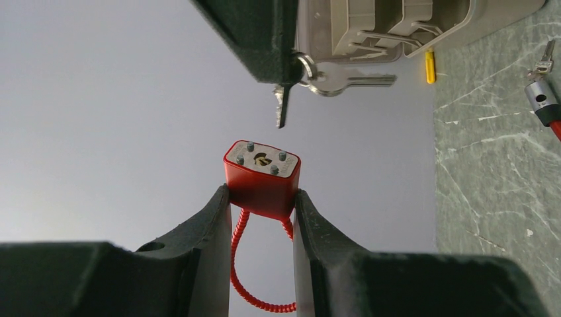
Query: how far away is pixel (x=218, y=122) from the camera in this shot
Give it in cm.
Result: about 68.9 cm
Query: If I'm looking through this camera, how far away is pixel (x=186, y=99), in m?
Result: about 0.685 m
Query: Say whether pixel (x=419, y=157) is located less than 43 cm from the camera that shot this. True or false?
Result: false
